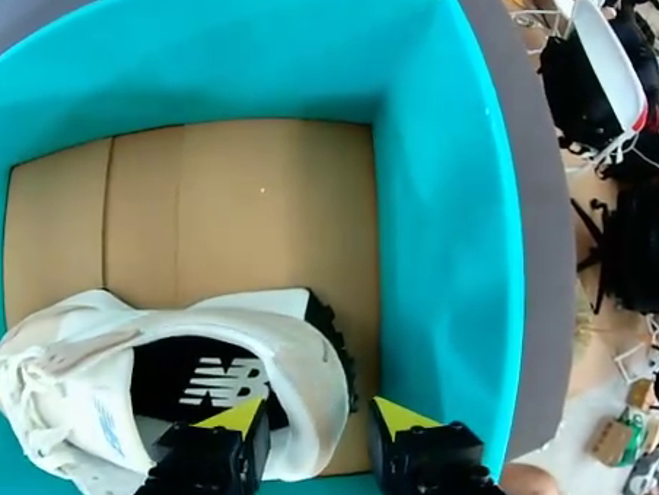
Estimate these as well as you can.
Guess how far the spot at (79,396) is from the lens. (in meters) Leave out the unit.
0.083
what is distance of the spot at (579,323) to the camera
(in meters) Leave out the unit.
0.967
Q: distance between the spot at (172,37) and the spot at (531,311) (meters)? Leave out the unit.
0.344
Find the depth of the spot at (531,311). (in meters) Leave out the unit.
0.245
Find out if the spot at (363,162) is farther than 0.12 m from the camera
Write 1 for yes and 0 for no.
1
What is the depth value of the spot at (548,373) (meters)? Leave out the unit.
0.245
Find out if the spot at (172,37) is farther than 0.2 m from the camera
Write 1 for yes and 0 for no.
0
